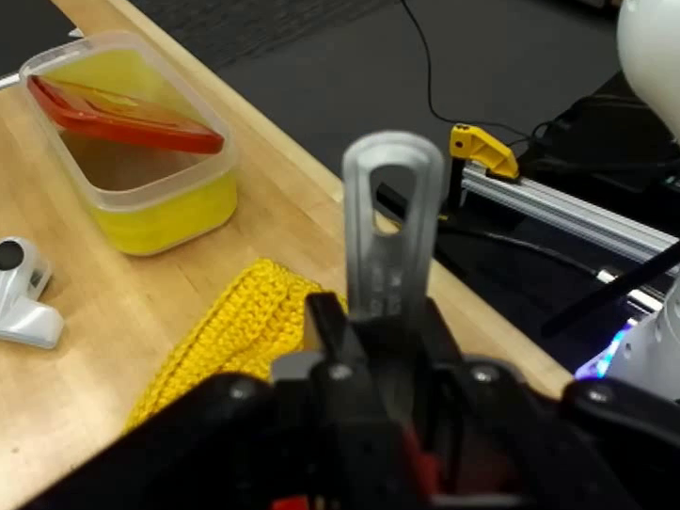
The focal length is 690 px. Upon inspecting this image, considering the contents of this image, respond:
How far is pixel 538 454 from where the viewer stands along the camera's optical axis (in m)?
0.10

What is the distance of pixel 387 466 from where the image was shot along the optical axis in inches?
3.72

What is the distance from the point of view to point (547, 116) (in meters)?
2.38

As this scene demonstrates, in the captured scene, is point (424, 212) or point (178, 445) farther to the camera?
point (424, 212)

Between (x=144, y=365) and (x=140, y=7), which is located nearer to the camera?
(x=144, y=365)

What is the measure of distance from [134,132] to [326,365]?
1.103 ft

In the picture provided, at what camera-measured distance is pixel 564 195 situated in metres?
0.77

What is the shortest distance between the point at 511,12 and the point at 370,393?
3.02 metres

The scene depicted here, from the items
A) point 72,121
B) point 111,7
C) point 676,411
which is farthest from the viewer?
point 111,7

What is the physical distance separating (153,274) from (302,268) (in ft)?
0.35

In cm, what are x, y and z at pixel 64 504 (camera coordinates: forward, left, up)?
(8.7, 3.6, -3.3)

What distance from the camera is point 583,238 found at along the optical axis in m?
0.74

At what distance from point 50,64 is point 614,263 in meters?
0.56

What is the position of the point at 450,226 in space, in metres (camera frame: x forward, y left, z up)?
(0.794, -0.122, 0.032)

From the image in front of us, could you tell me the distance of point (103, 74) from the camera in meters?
0.61

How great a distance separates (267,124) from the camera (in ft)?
2.00

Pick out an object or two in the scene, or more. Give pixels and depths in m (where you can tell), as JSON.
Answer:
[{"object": "metal handle", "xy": [393, 218]}, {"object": "clip", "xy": [7, 298], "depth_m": 0.429}]

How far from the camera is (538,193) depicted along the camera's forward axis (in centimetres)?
77.1
